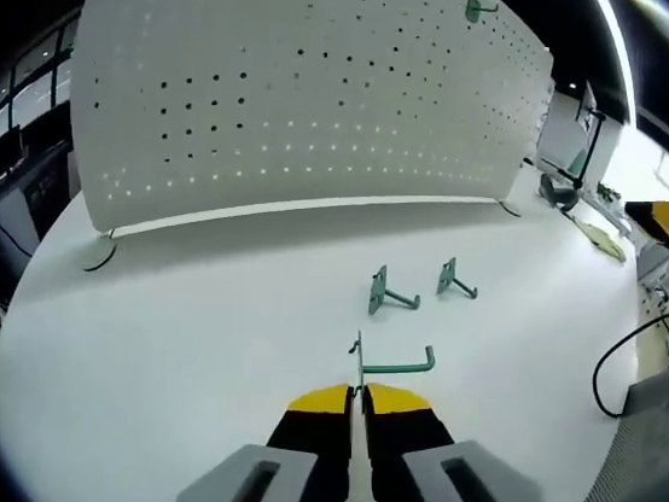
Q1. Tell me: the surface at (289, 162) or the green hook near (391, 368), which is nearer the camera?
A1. The green hook near (391, 368).

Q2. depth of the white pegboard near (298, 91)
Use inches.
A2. About 9 inches.

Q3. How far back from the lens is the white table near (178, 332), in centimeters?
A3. About 15 centimeters.

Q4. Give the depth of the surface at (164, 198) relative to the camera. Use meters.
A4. About 0.23 meters.

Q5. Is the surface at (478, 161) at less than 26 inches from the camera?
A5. Yes.

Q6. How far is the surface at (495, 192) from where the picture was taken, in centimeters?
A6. About 44 centimeters.

